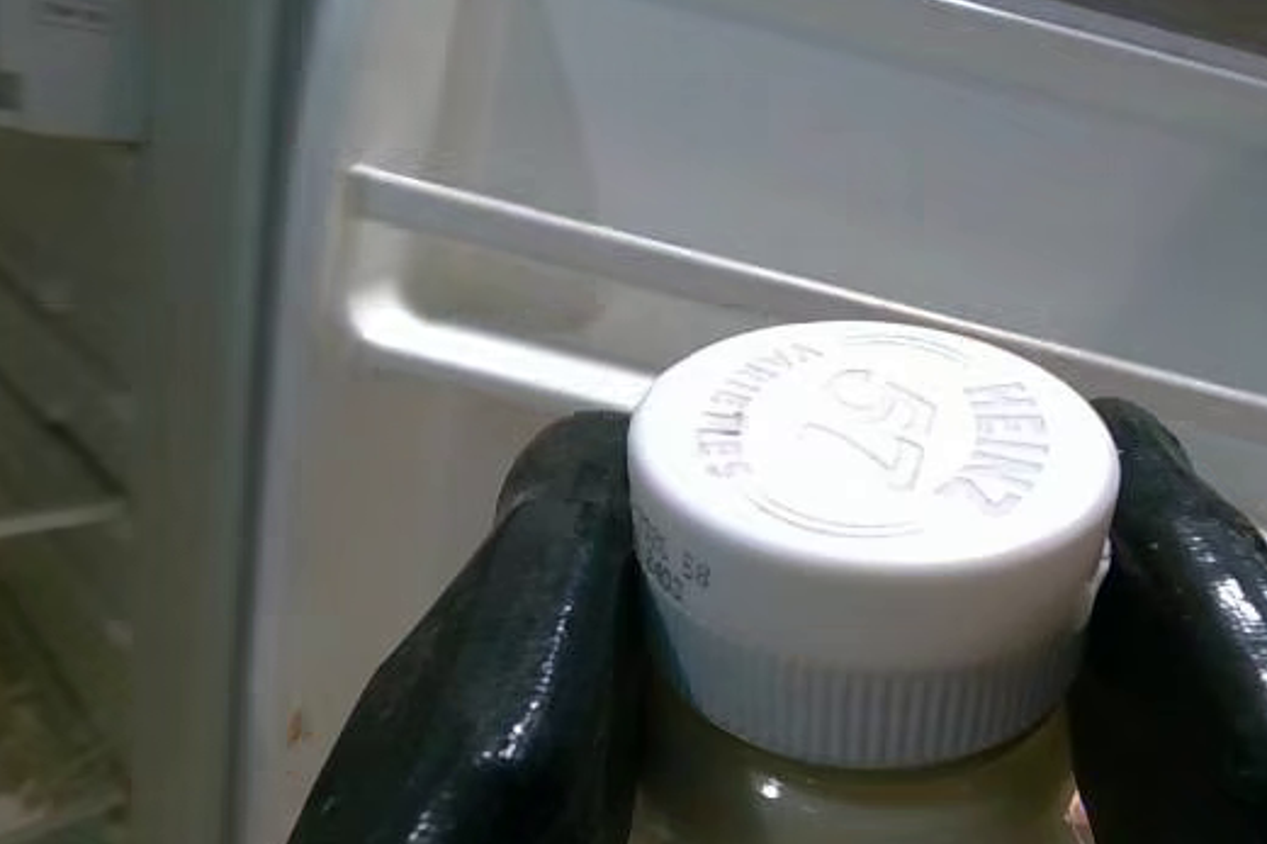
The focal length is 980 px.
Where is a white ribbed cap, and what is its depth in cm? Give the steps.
Location: (874, 504)
Edge pixels: (638, 544), (1102, 544)
Apparent size = 1102 - 638 = 464 px
Physical size ≈ 3.3 cm
Distance = focal length · physical size / apparent size = 980 · 3.3 / 464 = 7.0 cm
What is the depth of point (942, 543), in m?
0.06
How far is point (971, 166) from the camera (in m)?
0.30
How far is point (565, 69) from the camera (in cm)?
30.2
